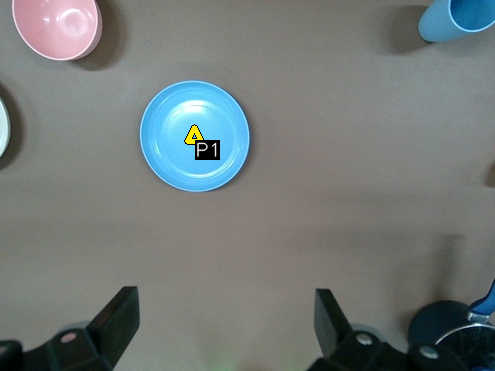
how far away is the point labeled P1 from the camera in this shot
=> 55.6 cm
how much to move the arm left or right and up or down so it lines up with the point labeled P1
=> left: 8.7 cm / up: 11.0 cm
